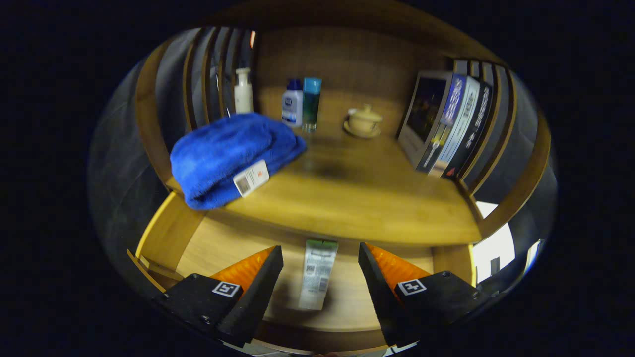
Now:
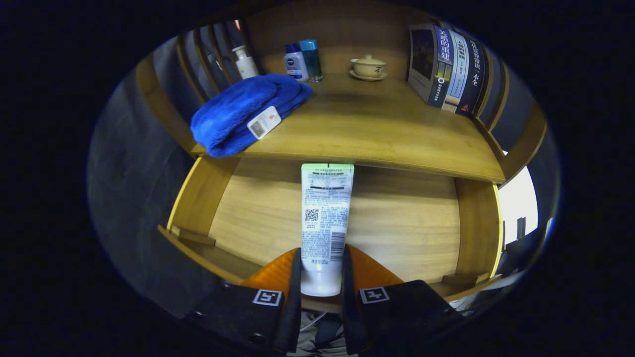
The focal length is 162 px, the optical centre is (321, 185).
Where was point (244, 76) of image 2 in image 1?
[238, 108]
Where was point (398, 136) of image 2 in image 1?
[386, 210]
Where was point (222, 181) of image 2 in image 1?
[194, 221]
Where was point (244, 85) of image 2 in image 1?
[237, 121]
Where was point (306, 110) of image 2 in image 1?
[297, 171]
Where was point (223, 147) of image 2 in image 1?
[204, 199]
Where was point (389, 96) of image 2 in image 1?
[379, 160]
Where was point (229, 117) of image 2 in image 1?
[215, 167]
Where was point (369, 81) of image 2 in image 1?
[361, 138]
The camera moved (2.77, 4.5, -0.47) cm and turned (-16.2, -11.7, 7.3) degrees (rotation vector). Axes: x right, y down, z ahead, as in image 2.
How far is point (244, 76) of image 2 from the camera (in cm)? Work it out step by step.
Match in image 1: (238, 108)
Lens distortion: too large to triangulate
Estimated depth ≈ 28.9 cm
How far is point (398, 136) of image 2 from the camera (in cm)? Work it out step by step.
Match in image 1: (386, 210)
Lens distortion: too large to triangulate
Estimated depth ≈ 19.4 cm
